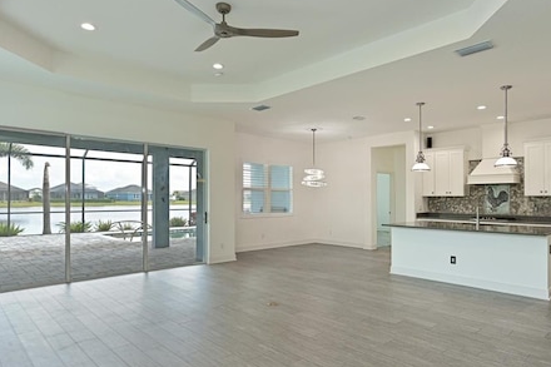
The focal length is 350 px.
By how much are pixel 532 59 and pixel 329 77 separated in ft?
8.41

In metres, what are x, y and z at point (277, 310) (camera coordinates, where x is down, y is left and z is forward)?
(1.59, -0.04, 4.33)

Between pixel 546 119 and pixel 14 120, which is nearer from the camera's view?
pixel 14 120

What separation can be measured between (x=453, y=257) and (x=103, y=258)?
21.5 ft

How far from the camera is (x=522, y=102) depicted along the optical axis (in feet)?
19.2

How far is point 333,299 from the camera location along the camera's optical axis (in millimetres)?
4688

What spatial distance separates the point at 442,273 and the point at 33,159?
6898 mm

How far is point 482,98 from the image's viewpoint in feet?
18.9

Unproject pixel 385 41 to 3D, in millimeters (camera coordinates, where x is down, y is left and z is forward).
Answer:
(-1763, -1396, 4435)

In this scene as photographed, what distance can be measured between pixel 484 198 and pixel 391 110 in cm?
334

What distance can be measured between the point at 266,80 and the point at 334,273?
12.0 ft

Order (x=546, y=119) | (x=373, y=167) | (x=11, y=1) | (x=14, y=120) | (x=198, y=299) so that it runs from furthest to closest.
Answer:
(x=373, y=167)
(x=546, y=119)
(x=14, y=120)
(x=198, y=299)
(x=11, y=1)

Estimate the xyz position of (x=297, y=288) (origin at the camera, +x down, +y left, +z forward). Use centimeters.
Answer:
(164, -36, 535)

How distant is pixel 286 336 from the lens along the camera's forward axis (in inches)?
137

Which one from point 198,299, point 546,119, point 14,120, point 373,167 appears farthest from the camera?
point 373,167

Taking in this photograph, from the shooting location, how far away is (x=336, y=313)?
4.10 meters

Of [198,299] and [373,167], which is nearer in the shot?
[198,299]

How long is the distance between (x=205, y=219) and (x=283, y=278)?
251 cm

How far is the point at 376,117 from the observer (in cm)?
733

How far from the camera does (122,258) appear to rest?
7.37 meters

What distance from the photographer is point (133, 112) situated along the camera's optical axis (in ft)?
22.8

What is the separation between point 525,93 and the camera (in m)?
5.41

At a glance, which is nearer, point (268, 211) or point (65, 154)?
point (65, 154)
